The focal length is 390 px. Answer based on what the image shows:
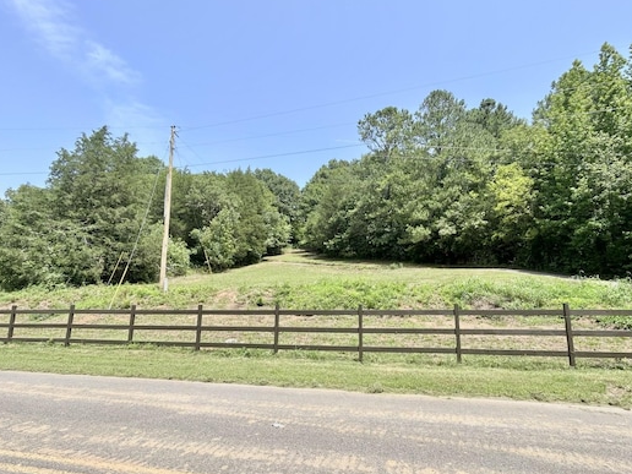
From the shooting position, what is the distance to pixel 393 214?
42683 mm

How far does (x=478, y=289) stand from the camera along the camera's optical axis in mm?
15538

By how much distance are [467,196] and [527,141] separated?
24.4 ft

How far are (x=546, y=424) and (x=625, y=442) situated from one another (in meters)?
0.86

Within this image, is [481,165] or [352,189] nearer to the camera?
[481,165]

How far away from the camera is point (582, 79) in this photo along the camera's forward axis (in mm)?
34171

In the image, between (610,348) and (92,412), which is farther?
(610,348)

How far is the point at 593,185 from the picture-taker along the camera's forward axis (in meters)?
25.8

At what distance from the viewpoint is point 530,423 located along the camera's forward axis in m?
4.86

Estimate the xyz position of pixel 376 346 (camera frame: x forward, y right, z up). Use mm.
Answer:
(10764, 1741, -3115)

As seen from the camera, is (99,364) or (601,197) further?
(601,197)

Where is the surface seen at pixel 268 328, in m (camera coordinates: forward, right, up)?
(10.51, -1.27, -2.53)

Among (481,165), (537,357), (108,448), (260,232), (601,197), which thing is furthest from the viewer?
(260,232)

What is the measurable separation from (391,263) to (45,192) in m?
30.5

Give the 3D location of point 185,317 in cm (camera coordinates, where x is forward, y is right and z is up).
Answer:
(1723, -574, -360)

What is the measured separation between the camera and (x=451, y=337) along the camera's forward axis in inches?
467

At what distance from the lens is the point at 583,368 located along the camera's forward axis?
8095mm

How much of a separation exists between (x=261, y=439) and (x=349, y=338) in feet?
28.5

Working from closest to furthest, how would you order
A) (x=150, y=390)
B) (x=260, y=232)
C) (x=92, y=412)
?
(x=92, y=412)
(x=150, y=390)
(x=260, y=232)

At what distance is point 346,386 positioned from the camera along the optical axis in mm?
7265

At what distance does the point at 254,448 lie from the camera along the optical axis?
13.4 ft

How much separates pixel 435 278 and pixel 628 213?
15.4m

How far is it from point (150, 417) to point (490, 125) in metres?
61.4
